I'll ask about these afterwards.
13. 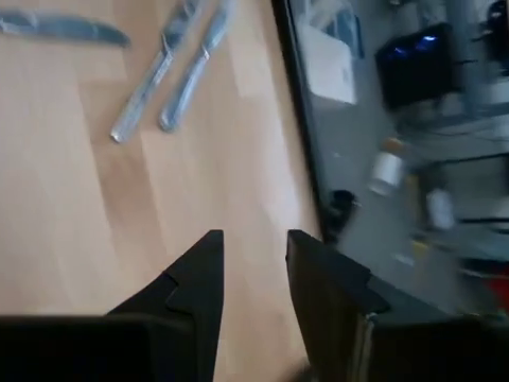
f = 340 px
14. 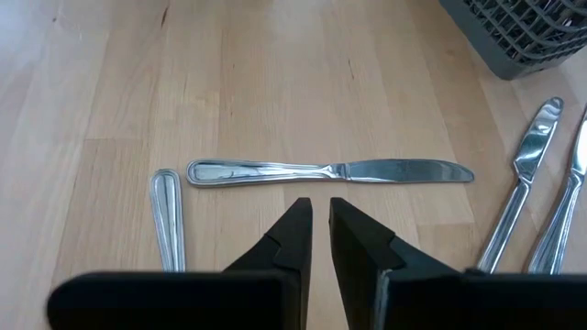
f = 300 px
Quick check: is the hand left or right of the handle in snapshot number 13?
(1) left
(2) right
2
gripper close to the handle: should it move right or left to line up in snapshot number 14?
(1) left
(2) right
1
